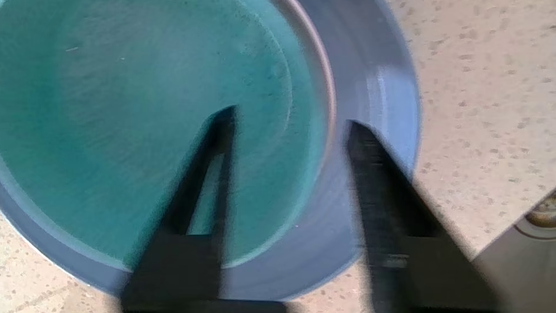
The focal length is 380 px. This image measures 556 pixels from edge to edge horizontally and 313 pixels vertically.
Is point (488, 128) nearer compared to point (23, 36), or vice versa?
point (23, 36)

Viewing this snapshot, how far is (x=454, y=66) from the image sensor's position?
187 mm

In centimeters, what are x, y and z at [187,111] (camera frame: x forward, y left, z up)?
(17.5, 4.2, 2.1)

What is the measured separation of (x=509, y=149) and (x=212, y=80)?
0.527 ft

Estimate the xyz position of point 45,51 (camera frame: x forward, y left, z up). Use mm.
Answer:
(153, 98, 44)

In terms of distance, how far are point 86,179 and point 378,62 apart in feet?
0.476

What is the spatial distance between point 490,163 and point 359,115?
87mm

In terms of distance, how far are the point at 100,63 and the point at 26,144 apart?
0.048m

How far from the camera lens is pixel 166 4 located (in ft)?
0.506

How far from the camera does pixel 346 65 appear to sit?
17.0 cm

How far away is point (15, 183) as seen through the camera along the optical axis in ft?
0.513

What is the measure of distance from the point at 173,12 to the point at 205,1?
0.57 inches

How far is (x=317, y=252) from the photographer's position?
20.5 centimetres

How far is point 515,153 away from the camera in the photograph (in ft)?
0.695

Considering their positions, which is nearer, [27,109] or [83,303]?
[27,109]

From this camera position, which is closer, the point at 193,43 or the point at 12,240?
the point at 193,43

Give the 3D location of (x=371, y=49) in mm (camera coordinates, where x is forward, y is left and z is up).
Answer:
(169, -41, 47)

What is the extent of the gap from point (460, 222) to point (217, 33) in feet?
0.570

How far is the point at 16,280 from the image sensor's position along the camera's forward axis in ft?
0.756

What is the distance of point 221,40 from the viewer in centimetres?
16.1

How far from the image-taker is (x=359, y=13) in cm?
16.2
